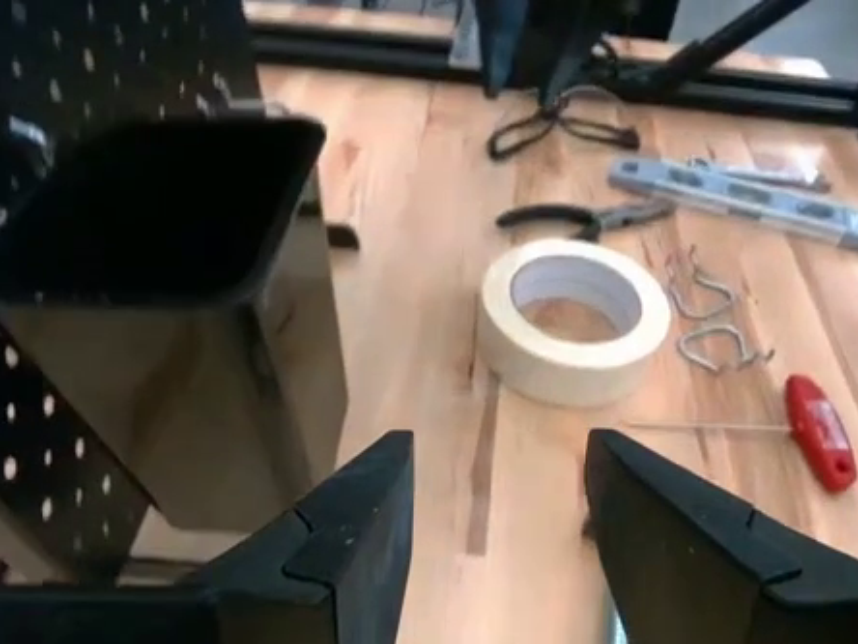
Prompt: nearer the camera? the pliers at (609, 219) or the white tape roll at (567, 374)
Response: The white tape roll

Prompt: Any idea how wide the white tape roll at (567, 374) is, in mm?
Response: Approximately 104 millimeters

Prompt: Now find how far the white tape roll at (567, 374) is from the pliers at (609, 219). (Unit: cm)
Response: Approximately 20.3 centimeters

